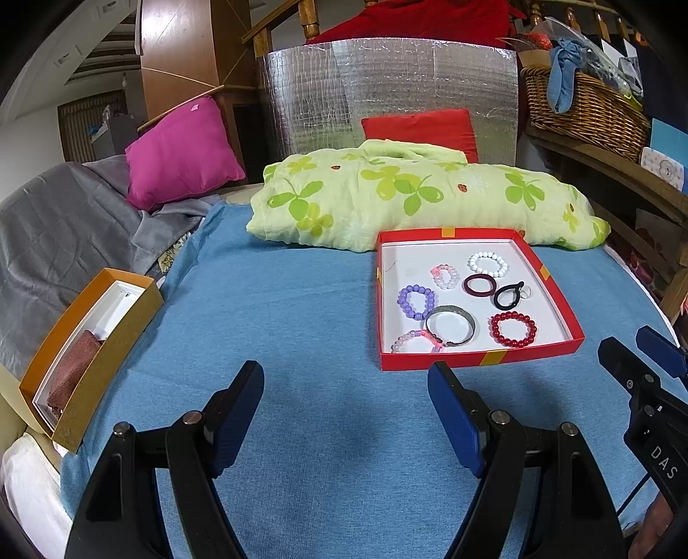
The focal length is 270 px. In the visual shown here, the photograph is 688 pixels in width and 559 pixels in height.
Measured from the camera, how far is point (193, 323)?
0.375 metres

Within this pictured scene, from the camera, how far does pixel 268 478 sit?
0.197m

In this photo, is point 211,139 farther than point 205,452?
Yes

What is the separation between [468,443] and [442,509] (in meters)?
0.169

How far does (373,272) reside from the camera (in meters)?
0.418

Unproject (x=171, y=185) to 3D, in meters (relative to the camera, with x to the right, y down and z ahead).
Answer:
(-0.501, -0.321, 0.602)

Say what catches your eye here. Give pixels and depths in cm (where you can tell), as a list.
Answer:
- orange box [92,344]
- green clover-print quilt [409,193]: 43.1 cm
- red tray [532,262]: 35.8 cm
- metal bangle [452,329]

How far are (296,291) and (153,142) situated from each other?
748mm

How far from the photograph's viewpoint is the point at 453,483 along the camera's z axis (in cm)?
17.2

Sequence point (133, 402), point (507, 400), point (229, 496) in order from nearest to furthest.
point (229, 496)
point (507, 400)
point (133, 402)

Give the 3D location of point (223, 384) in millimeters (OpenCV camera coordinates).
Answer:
(-145, 108, 283)

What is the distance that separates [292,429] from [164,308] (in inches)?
14.16

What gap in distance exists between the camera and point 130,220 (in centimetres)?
52.9

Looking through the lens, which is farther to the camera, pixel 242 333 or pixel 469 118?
pixel 469 118

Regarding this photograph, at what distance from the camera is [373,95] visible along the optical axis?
78.0 centimetres

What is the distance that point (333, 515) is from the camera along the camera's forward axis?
0.168 metres

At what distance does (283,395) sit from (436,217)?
37.5 centimetres

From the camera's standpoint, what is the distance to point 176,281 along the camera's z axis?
1.562 feet
